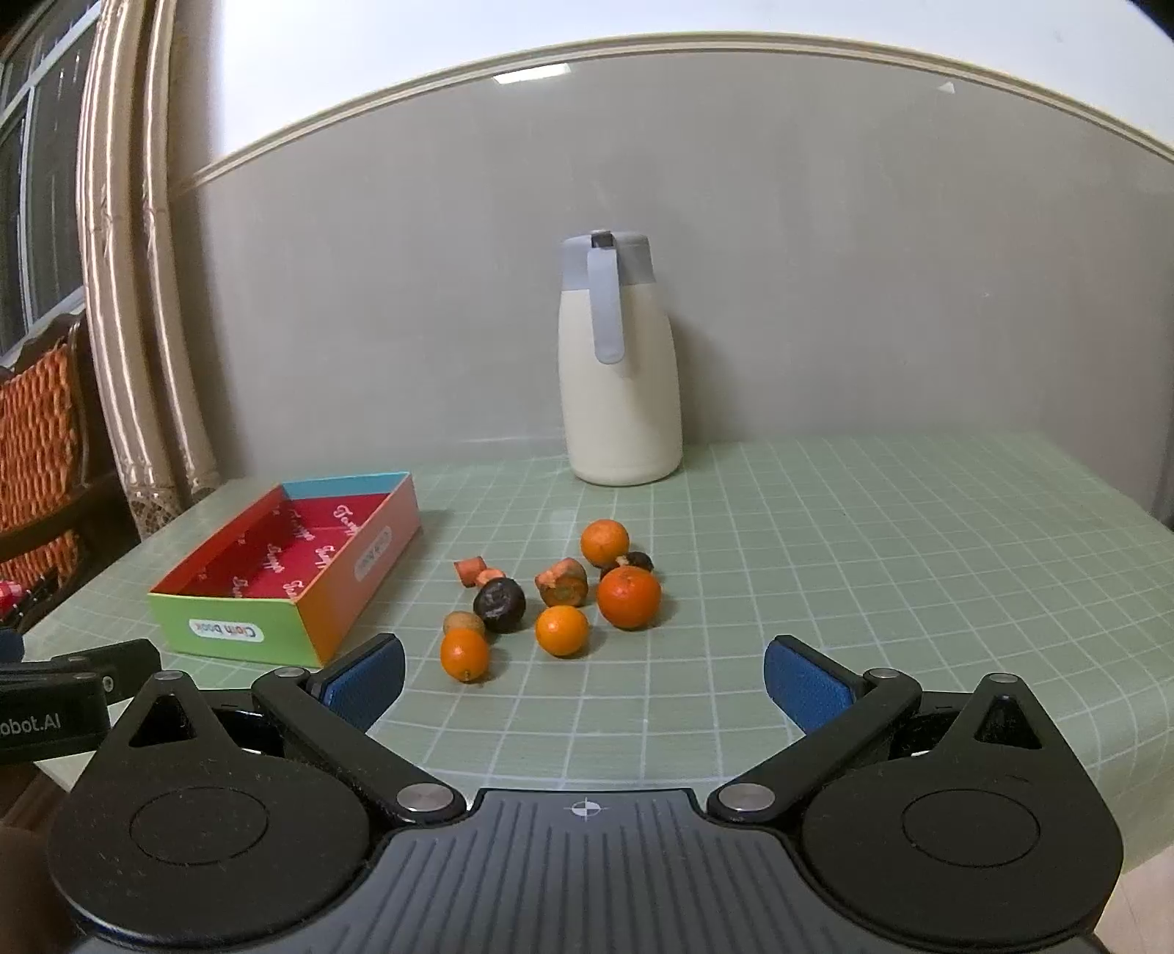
**Question:** Which way should the colourful box located at (287, 574) slide to get farther from the centre of the photo, left or right?
**Answer:** left

**Question:** Suppose someone pokes the colourful box located at (287, 574) so it slides right in the picture; does it go away from the centre or toward the centre of the frame?
**Answer:** toward the centre

**Question:** If y grows downward from the top of the photo, does the dark wrinkled fruit located at (499, 604) have a bigger y than the grey lid located at (633, 253)?
**Answer:** yes

